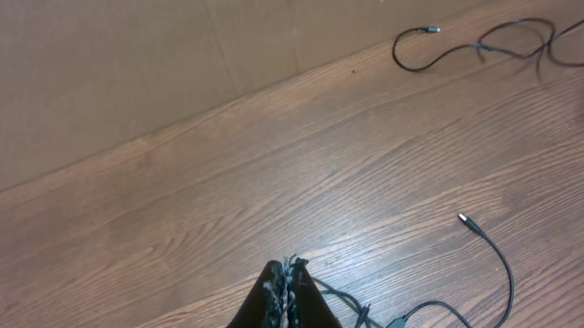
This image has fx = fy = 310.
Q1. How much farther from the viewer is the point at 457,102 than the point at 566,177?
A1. 0.095 m

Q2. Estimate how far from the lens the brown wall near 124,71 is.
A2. 0.555 m

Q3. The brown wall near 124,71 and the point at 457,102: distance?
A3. 0.643 m

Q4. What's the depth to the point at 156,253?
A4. 0.559 m

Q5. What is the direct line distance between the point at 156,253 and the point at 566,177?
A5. 0.735 m

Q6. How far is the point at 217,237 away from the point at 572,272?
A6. 0.569 m

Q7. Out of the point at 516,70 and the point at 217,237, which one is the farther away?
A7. the point at 516,70

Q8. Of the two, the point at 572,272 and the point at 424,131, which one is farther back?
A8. the point at 424,131

